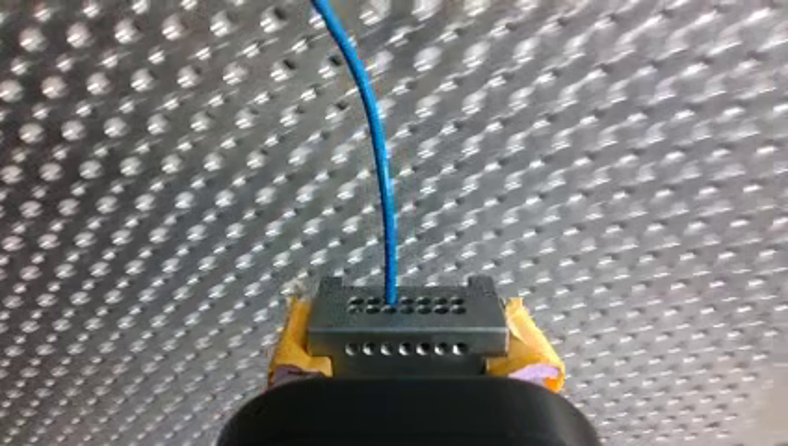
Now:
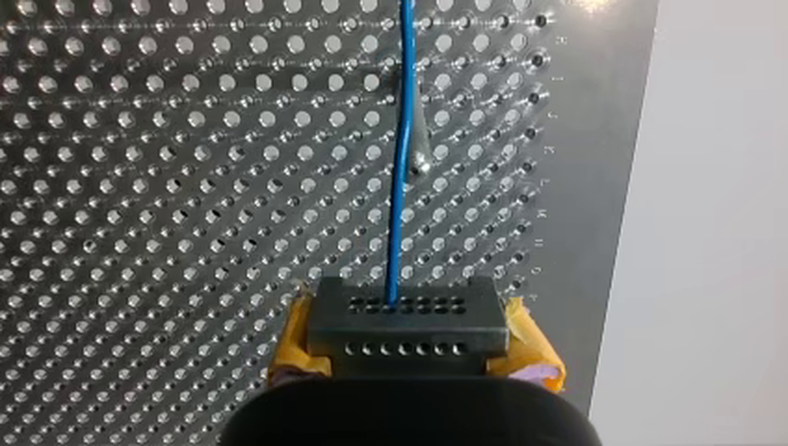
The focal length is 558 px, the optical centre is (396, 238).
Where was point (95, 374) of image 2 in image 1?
[223, 199]
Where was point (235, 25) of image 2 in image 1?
out of view
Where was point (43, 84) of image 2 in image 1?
out of view
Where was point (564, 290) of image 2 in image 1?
out of view
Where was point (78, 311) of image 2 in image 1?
[193, 96]
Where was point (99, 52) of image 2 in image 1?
out of view
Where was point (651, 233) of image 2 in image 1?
out of view
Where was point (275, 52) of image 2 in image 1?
out of view
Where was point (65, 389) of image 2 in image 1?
[183, 223]
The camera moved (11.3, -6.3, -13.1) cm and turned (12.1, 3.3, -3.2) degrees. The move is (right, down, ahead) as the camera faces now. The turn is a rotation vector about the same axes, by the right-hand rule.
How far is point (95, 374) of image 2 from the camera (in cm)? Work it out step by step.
Same point in image 1: (223, 199)
Lens distortion: small
With the camera's turn undone = (223, 199) rotated by (-12.1, -3.3, 3.2) degrees = (185, 307)
Parallax in x = 185 - 95 = 90 px
Pixels from centre = 185 - 396 = -211 px
Depth = (focal length * move right - pixels from centre * move ahead) / parallax = (558 * 11.3 - (-211) * (-13.1)) / 90 = (6305.4 - 2764.1) / 90 = 3541.3 / 90 = 39.3 cm
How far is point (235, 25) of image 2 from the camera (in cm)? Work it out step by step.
Same point in image 1: out of view, so can't triangulate
Estimated depth ≈ 30.0 cm
